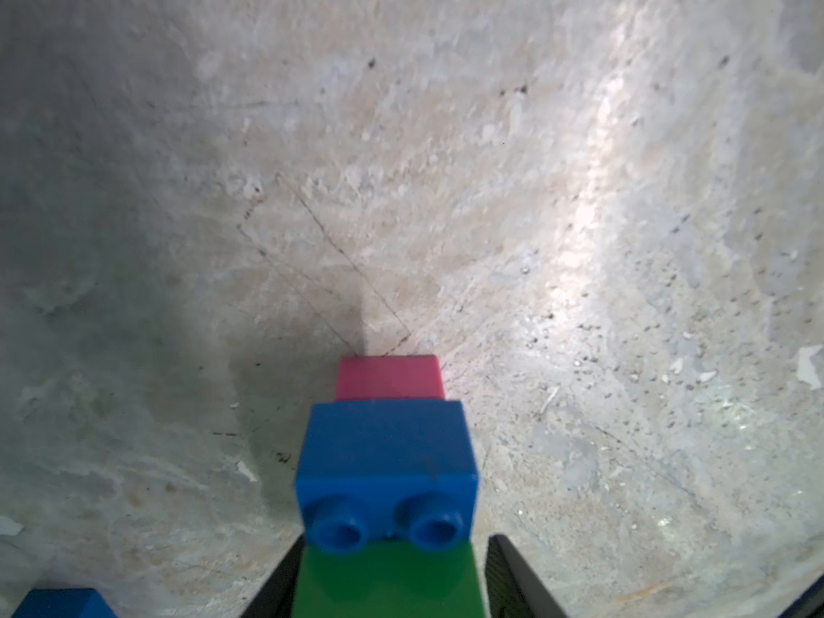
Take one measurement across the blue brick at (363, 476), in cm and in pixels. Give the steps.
True size ≈ 3.3 cm
Opposite edges: (296, 478), (477, 473)
Apparent size = √((477 − 296)² + (478 − 473)²) = 181 px
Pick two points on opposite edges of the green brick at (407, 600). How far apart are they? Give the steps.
True size ≈ 3.3 cm
Opposite edges: (294, 600), (481, 600)
Apparent size = 481 − 294 = 187 px
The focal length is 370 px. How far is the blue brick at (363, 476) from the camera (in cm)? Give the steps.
Depth = focal length × true size / apparent size = 370 × 3.3 / 181 = 6.7 cm
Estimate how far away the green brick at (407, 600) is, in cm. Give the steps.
Depth = focal length × true size / apparent size = 370 × 3.3 / 187 = 6.5 cm
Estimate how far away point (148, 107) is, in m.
0.08
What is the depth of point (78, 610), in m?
0.18
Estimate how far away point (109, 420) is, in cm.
12.9
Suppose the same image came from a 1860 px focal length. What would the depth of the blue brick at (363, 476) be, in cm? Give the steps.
Depth = focal length × true size / apparent size = 1860 × 3.3 / 181 = 33.9 cm
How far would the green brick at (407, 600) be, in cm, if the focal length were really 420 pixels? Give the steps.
Depth = focal length × true size / apparent size = 420 × 3.3 / 187 = 7.4 cm
